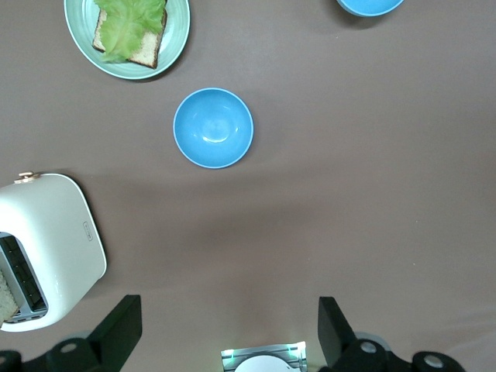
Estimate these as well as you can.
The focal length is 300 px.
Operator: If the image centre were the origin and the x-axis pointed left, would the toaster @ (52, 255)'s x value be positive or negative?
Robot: Positive
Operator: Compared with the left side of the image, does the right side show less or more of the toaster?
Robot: Less
